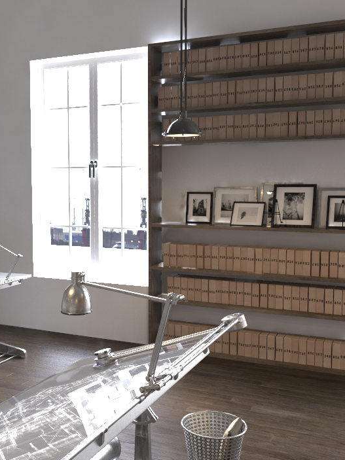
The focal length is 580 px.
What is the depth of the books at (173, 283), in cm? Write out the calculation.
Edges: (177, 275), (177, 294)
True span ≈ 18.6 cm
Apparent span = 294 − 275 = 19 px
Depth = focal length × true span / apparent span = 580 × 18.6 / 19 = 567.8 cm
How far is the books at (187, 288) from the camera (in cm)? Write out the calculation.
Edges: (187, 277), (187, 300)
True span ≈ 22.9 cm
Apparent span = 300 − 277 = 23 px
Depth = focal length × true span / apparent span = 580 × 22.9 / 23 = 577.5 cm
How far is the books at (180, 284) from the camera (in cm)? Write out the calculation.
Edges: (178, 276), (179, 294)
True span ≈ 17.7 cm
Apparent span = √((179 − 178)² + (294 − 276)²) = 18 px
Depth = focal length × true span / apparent span = 580 × 17.7 / 18 = 570.3 cm
